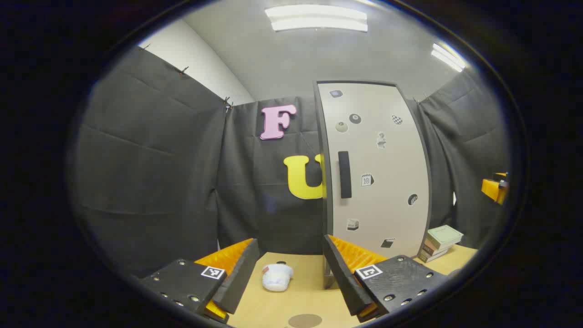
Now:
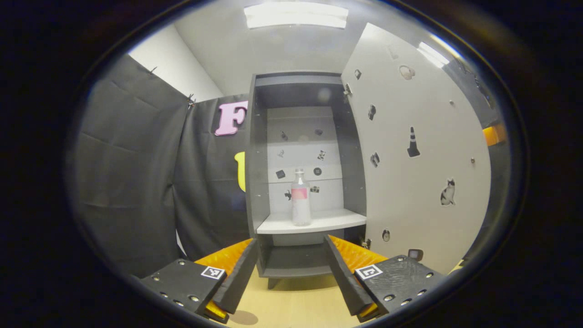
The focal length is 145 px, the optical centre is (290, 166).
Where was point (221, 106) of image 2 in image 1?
[264, 110]
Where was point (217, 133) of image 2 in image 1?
[262, 137]
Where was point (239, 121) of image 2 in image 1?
[285, 125]
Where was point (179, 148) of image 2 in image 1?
[220, 151]
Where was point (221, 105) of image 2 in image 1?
[263, 108]
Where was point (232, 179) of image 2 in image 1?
[281, 184]
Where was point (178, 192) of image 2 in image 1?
[222, 196]
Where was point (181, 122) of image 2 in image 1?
[221, 125]
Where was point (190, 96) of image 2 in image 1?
[226, 99]
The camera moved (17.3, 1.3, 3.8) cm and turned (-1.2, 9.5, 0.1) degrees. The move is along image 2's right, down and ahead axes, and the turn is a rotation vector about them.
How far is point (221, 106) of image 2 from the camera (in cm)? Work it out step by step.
In image 1: (264, 110)
Lens distortion: too large to triangulate
Estimated depth ≈ 104.4 cm
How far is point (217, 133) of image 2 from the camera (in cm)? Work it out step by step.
In image 1: (262, 137)
Lens distortion: too large to triangulate
Estimated depth ≈ 97.6 cm
